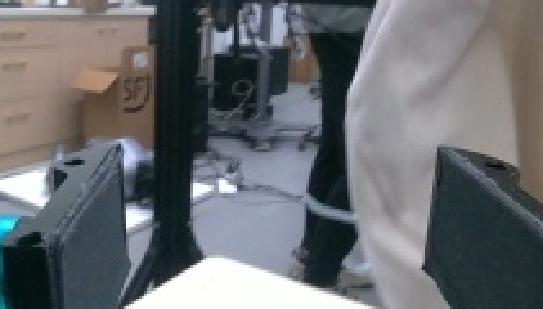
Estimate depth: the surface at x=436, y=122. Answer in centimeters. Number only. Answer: 20.2
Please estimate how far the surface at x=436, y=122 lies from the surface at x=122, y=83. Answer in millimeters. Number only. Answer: 2990
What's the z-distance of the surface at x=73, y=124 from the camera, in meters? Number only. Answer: 3.262
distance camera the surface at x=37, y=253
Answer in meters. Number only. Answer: 0.068
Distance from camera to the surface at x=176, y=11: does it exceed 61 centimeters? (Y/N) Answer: Y
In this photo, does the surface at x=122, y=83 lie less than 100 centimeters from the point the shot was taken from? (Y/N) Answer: N
